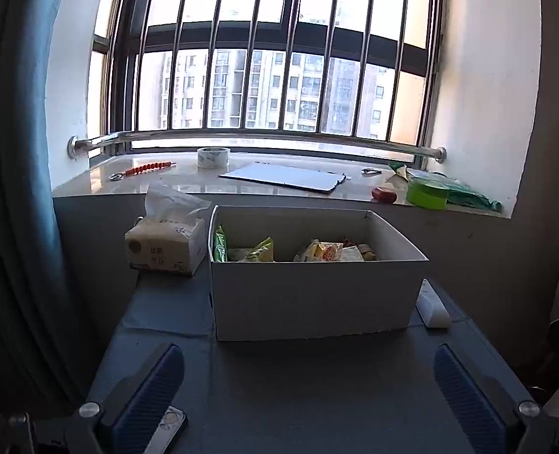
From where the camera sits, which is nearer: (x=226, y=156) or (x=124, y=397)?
(x=124, y=397)

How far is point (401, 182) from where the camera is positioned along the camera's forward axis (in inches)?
33.85

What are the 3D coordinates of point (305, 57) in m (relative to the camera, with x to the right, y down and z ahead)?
(0.073, -0.578, 0.914)

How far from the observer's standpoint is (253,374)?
0.332 meters

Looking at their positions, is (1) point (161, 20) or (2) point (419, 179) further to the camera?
(1) point (161, 20)

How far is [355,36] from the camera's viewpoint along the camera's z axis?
88.3cm

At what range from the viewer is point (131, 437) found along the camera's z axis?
0.210 feet

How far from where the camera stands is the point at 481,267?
71.2 cm

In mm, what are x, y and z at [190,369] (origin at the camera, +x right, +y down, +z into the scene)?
(-112, 169, 328)

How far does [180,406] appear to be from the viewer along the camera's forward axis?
276 millimetres

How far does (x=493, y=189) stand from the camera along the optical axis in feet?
2.436

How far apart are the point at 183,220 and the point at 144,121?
2.136 feet

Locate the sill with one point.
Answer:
[168, 182]

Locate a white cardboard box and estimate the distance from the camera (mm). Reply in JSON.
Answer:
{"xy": [316, 294], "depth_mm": 368}

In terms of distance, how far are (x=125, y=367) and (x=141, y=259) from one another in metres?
0.238

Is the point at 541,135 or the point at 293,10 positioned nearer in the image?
the point at 541,135

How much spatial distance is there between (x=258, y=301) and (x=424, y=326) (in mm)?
271

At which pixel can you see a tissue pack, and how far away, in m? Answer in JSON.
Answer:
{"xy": [166, 247], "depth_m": 0.507}

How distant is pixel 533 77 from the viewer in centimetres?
53.2

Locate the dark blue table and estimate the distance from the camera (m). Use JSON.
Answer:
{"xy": [316, 432], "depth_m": 0.257}

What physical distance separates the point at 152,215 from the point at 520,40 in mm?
1062
